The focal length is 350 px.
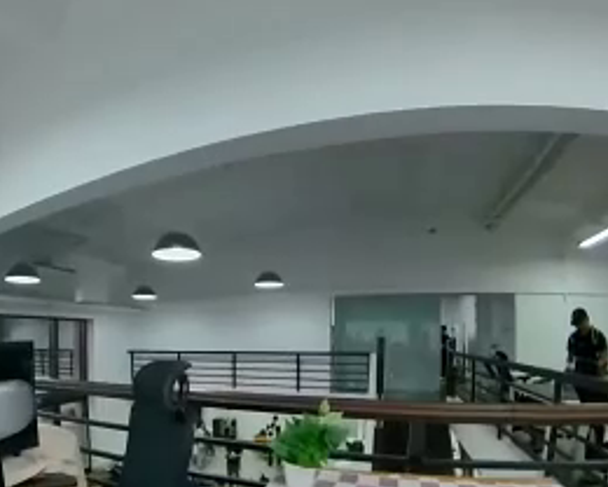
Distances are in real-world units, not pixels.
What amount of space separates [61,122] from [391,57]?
6.586 ft

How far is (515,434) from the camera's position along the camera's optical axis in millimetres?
3659

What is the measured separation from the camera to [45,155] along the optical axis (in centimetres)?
203.9

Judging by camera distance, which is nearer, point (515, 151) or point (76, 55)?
point (76, 55)

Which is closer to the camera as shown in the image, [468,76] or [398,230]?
[468,76]

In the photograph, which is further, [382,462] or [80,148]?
[80,148]

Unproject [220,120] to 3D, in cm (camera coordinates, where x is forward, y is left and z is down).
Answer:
(170.6, 37.7, -60.1)

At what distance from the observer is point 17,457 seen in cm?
88.7

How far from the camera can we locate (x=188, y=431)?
82.7 centimetres

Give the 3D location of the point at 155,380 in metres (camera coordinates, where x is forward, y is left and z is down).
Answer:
(0.934, 0.441, 0.399)

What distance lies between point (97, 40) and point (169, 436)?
264.3cm

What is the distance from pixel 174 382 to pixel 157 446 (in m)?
0.20

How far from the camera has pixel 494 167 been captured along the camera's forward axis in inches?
188.24

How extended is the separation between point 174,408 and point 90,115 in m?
1.98

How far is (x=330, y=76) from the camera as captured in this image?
1627 mm

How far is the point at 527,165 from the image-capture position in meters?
4.63

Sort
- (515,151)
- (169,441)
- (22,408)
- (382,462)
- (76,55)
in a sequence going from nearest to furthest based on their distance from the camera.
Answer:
(22,408) < (169,441) < (382,462) < (76,55) < (515,151)

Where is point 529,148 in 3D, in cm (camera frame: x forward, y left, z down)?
(426.1, -274.2, -125.4)

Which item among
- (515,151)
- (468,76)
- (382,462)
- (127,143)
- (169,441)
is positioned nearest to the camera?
(169,441)

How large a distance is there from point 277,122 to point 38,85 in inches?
83.00

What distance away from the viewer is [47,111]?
216.4cm

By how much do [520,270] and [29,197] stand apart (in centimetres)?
703.2

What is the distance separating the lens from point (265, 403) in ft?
4.53
